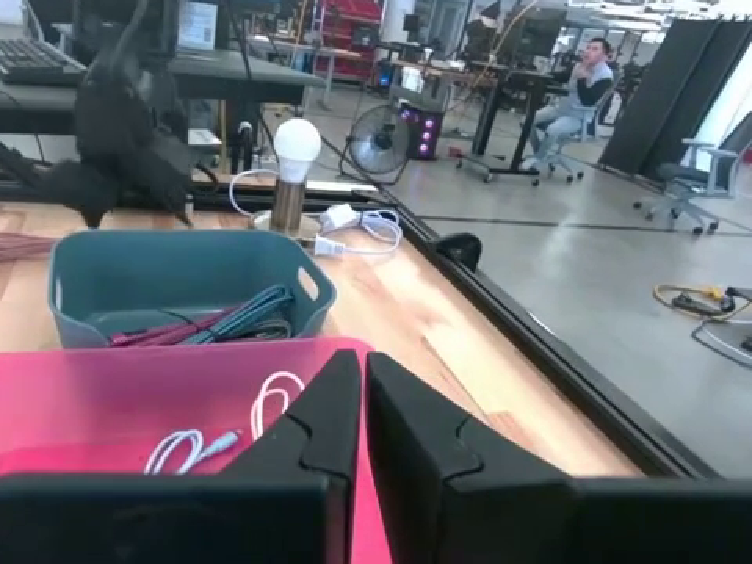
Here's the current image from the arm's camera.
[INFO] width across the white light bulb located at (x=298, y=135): 5.1 centimetres
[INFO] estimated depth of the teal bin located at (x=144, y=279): 45.7 centimetres
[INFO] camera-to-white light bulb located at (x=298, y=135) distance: 60.1 centimetres
